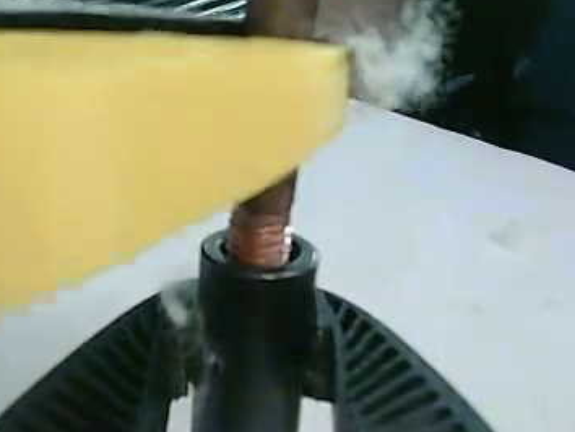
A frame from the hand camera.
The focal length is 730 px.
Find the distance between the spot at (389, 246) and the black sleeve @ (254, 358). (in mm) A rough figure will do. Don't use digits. Two hundred forty-one millimetres
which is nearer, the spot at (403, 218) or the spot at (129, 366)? The spot at (129, 366)
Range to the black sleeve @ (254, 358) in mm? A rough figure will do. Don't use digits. One hundred twenty millimetres
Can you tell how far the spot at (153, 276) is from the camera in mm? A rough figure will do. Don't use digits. Three hundred thirty-three millimetres
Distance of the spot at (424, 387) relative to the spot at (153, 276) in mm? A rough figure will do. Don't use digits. Two hundred forty-three millimetres
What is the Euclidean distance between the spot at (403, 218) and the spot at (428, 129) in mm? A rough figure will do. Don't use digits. One hundred five millimetres
